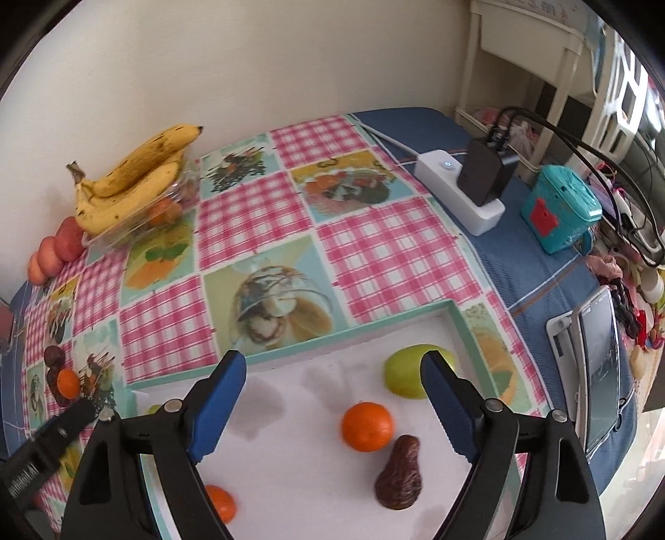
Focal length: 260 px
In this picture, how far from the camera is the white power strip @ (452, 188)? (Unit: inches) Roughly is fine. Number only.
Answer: 9
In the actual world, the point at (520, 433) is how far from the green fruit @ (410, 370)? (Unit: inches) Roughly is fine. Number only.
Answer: 4
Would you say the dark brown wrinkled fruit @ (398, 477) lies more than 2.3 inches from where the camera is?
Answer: yes
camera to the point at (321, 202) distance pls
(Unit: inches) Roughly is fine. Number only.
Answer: 10
